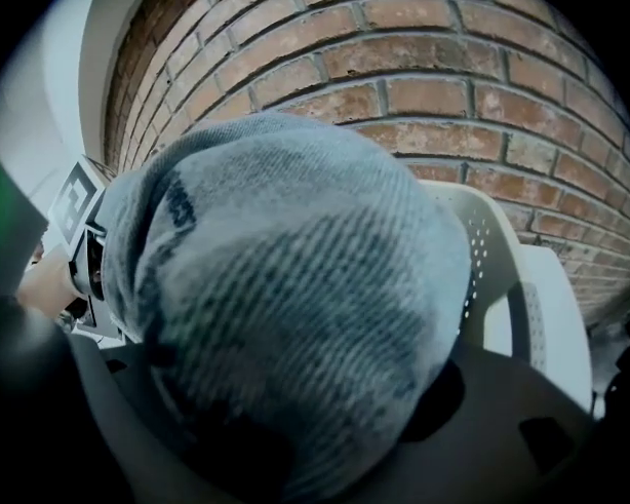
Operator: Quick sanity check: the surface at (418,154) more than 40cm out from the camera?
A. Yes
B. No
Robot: B
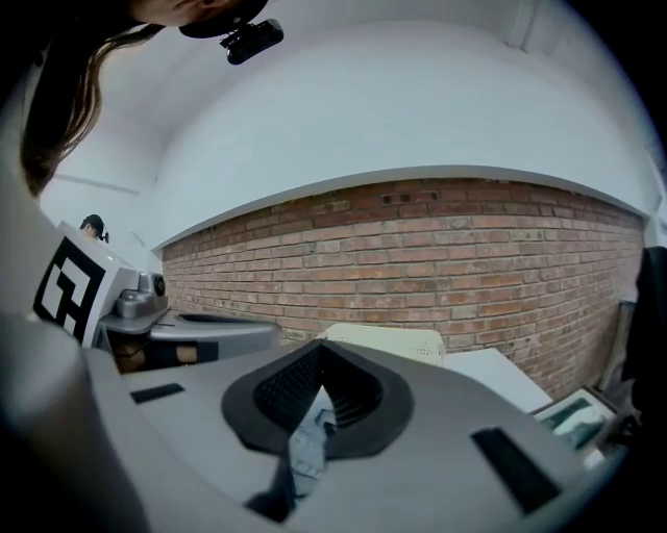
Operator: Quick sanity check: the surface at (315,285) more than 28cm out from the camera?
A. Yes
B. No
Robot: A
